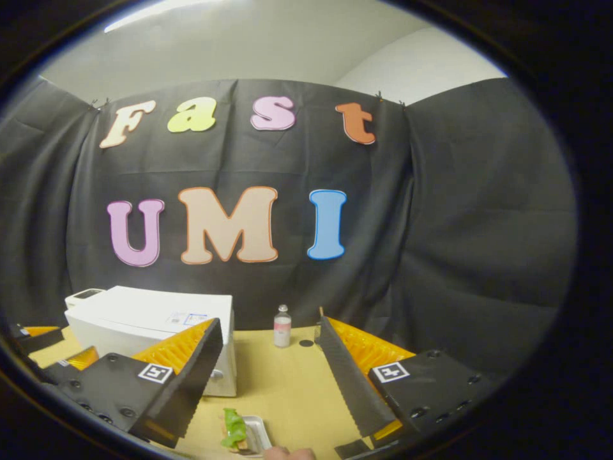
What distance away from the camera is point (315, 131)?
781 mm

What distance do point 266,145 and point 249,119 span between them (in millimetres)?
164

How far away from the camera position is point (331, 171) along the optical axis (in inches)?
31.49

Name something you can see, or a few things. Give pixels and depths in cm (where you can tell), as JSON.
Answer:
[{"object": "small bottle", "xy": [281, 326], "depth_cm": 63.1}, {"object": "microwave oven", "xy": [145, 316], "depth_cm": 32.4}, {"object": "small metal tray", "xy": [256, 434]}]

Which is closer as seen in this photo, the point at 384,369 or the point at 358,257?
the point at 384,369

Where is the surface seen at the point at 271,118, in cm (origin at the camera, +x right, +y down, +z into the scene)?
(-13.0, -54.3, 74.5)

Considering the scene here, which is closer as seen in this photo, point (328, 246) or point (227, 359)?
point (227, 359)

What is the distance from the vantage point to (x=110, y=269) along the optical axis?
1.760ft

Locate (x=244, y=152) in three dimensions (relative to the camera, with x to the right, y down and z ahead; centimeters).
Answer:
(-23.2, -34.7, 71.6)

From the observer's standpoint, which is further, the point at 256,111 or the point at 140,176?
the point at 256,111

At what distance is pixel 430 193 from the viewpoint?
29.81 inches

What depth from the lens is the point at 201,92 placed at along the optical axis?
0.669m

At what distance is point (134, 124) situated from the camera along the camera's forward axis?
56.6cm

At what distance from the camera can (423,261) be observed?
765mm

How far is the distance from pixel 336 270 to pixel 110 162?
1152mm

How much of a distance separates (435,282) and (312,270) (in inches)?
20.69

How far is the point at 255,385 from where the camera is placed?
0.403 m

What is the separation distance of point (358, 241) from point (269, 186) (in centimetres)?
43.9
